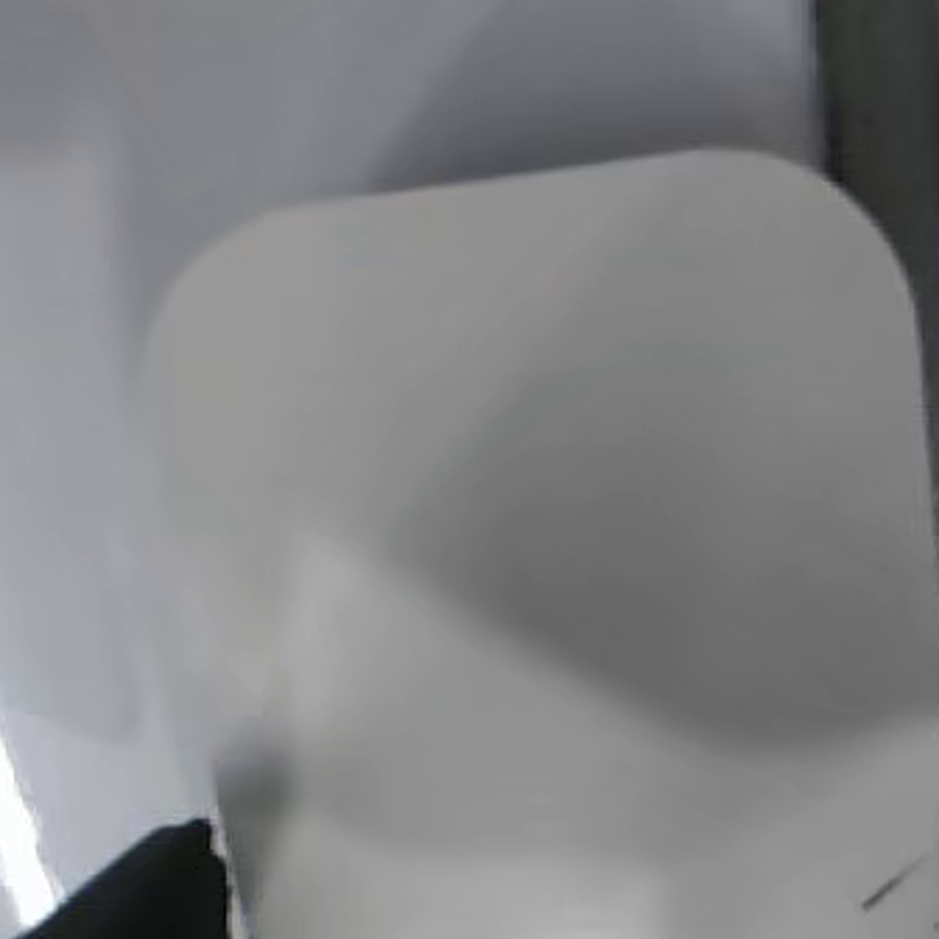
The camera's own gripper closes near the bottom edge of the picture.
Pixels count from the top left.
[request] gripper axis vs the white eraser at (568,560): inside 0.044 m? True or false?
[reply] True.
